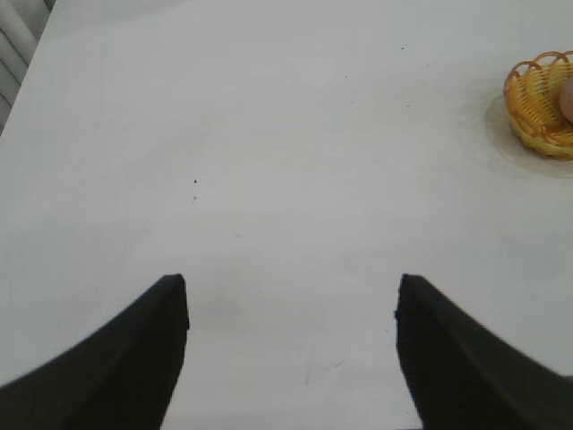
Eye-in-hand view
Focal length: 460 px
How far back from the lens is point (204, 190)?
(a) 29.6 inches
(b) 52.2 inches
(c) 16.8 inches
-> (c)
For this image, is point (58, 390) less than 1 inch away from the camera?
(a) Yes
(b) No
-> (b)
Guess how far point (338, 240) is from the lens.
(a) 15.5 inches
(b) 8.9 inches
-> (a)
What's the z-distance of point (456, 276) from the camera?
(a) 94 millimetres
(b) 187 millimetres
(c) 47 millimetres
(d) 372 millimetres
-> (d)
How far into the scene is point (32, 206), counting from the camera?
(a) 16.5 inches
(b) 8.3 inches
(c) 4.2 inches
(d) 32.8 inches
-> (a)
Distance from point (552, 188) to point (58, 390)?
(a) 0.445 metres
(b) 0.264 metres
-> (a)
